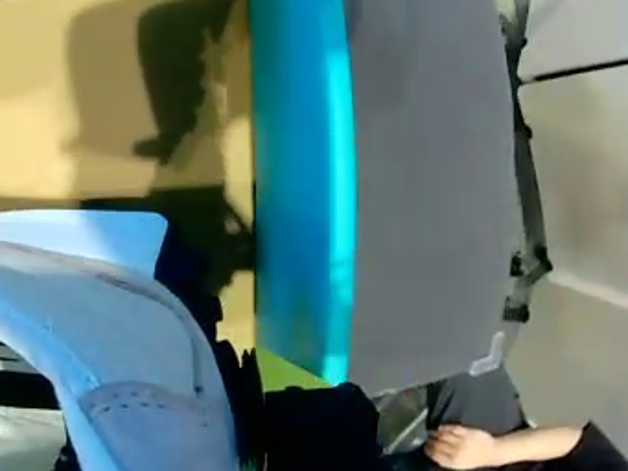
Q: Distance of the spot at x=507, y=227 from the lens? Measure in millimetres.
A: The spot at x=507, y=227 sits about 334 mm away.
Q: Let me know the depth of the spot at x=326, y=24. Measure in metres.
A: The spot at x=326, y=24 sits about 0.114 m away.
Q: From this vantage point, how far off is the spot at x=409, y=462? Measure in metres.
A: The camera is 0.744 m from the spot at x=409, y=462.
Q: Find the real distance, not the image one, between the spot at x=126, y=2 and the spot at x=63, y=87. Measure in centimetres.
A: Approximately 7.3 cm.
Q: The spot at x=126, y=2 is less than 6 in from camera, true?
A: No.
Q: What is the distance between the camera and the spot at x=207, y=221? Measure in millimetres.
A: About 246 mm.
